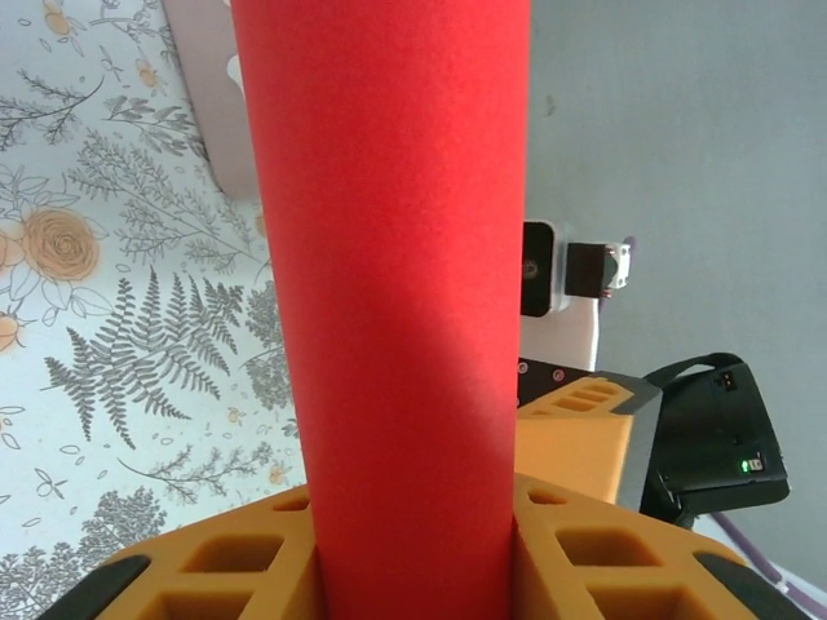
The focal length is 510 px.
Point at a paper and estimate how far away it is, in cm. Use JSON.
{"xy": [402, 258], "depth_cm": 5.4}
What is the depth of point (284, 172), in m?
0.054
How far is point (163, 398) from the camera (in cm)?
31.7
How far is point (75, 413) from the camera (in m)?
0.266
